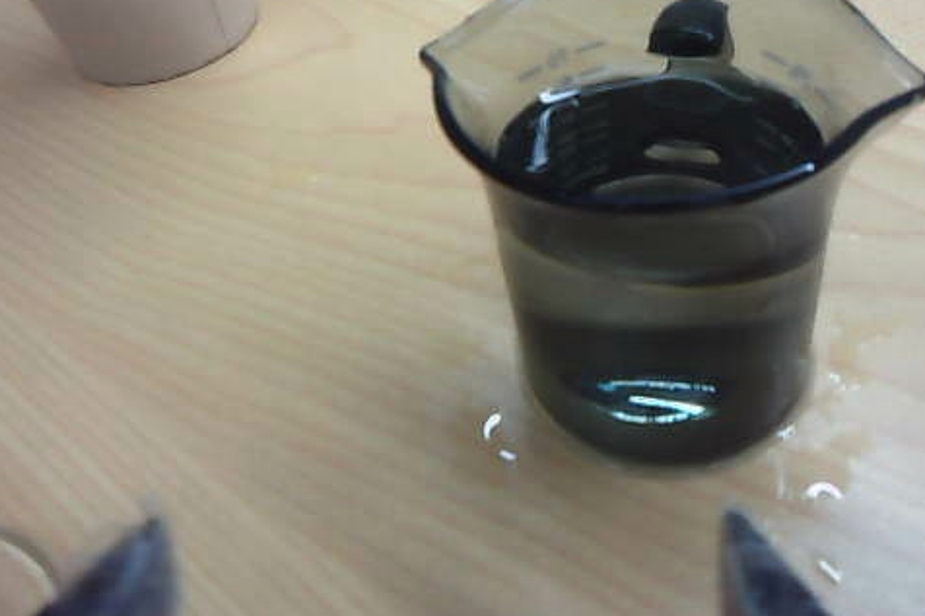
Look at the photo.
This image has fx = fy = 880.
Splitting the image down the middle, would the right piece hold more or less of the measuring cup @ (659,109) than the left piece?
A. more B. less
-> A
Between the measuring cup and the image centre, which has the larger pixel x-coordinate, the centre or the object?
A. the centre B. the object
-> B
